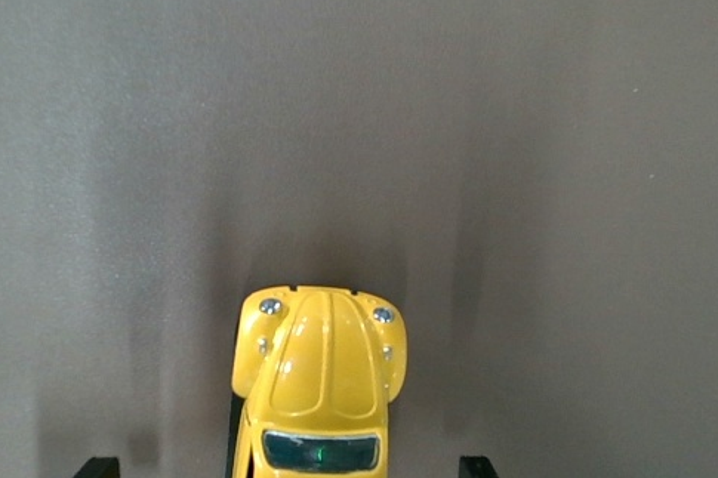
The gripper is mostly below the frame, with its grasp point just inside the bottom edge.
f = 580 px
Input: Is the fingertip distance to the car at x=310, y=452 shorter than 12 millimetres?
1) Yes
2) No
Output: 2) No
